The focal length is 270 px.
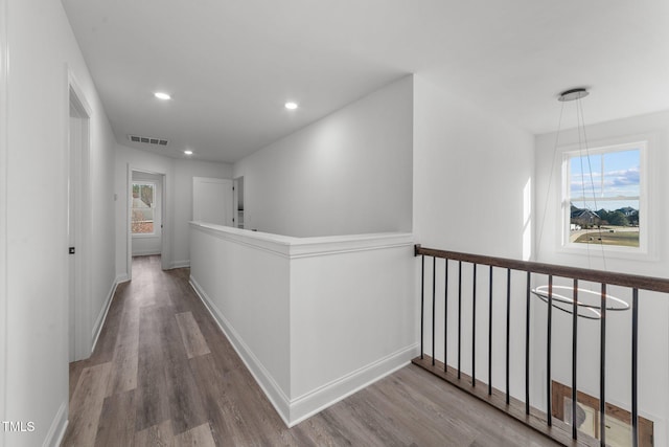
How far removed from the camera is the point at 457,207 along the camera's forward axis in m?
2.87

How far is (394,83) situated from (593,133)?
312cm

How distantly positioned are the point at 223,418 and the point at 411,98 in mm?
2762

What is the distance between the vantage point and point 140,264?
667cm

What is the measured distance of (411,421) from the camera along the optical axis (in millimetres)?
1676

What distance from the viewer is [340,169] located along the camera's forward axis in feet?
10.8

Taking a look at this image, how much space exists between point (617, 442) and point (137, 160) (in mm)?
8848

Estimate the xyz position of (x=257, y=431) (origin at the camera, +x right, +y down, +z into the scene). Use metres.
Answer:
(-0.44, 1.19, 1.57)

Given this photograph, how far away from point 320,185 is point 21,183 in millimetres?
2769

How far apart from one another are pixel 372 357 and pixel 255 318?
947 mm

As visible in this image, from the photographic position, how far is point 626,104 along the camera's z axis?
2.99 meters

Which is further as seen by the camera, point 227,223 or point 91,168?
point 227,223

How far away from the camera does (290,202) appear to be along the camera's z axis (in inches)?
171

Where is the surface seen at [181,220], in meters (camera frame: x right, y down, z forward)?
(-3.44, -0.07, 6.17)

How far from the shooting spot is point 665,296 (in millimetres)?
3072

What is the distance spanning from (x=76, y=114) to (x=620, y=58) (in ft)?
14.2

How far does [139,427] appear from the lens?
5.17 ft

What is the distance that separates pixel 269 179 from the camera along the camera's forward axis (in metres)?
5.00

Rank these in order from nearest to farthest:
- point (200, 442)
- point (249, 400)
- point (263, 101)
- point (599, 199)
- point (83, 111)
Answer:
point (200, 442)
point (249, 400)
point (83, 111)
point (263, 101)
point (599, 199)

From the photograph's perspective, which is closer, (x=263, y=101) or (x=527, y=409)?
(x=527, y=409)

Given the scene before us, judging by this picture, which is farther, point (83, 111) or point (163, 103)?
point (163, 103)

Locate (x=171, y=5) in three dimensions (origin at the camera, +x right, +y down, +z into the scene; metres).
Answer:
(-0.97, -1.30, 1.64)

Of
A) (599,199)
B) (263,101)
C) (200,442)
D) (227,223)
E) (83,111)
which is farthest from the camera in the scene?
(227,223)
